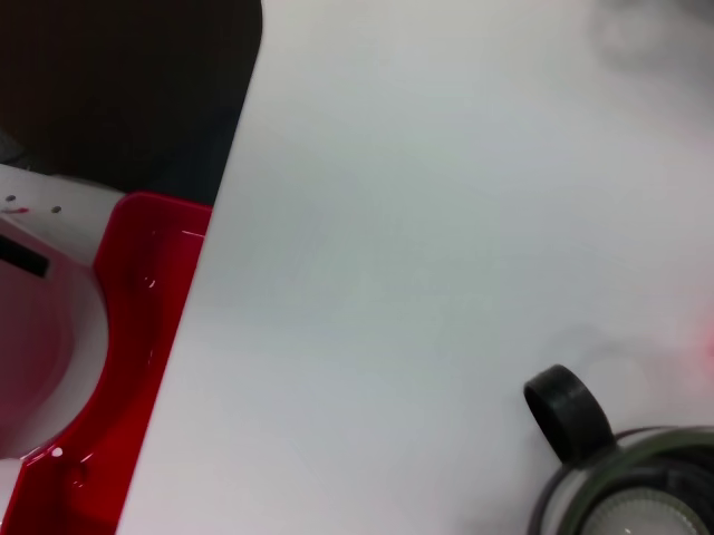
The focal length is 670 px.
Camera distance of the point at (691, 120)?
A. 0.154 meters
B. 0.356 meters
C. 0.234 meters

C

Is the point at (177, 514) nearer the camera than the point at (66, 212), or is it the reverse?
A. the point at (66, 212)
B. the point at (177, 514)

B

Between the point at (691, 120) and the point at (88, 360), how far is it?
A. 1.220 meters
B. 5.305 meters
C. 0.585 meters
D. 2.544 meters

C

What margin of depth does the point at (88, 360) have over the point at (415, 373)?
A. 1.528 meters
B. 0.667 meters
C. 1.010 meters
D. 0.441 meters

D

